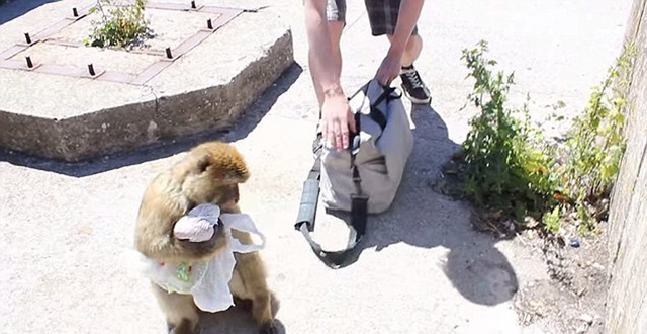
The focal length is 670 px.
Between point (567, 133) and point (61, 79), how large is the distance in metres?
2.96

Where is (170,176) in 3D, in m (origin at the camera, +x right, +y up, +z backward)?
(-0.53, -0.03, -2.30)

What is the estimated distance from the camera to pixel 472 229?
312 centimetres

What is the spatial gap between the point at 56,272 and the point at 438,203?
6.00 feet

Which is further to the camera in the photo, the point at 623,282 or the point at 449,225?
the point at 449,225

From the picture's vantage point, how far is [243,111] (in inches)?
163

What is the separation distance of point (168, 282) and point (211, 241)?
27 centimetres

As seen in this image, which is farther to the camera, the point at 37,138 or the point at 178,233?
the point at 37,138

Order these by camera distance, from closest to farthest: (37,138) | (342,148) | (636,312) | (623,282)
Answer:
(636,312), (623,282), (342,148), (37,138)

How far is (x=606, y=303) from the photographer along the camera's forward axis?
2672 mm

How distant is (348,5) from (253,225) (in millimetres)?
3637

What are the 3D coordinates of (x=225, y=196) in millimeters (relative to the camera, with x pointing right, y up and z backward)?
(-335, -102, -2283)

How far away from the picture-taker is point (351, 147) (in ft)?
9.84

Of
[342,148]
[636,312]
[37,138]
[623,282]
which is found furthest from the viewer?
[37,138]

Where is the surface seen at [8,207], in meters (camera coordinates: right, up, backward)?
(-1.63, -0.21, -3.45)

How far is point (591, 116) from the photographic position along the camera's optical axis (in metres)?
3.05

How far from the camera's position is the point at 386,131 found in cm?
313

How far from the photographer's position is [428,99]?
13.5 feet

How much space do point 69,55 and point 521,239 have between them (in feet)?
10.1

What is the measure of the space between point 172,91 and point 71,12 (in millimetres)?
1980

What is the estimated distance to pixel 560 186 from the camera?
124 inches

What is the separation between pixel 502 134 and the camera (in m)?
3.17

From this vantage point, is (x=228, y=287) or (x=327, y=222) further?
(x=327, y=222)
